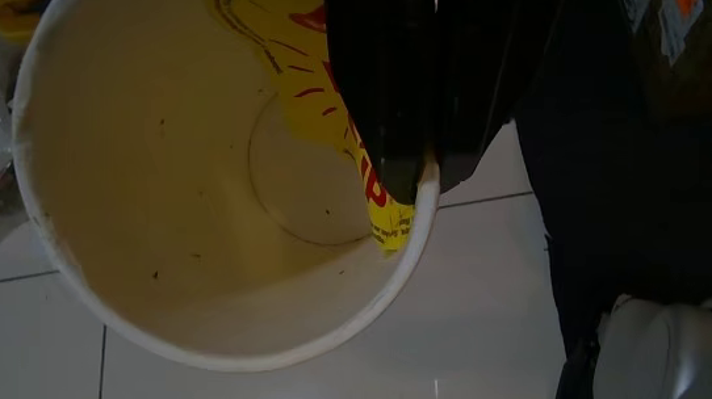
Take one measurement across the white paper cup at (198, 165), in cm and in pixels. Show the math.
Real size ≈ 7.1 cm
Edge pixels: (52, 3), (352, 335)
Apparent size = √((352 − 52)² + (335 − 3)²) = 447 px
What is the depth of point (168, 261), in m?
0.126
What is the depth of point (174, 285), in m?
0.120
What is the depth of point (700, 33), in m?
0.437
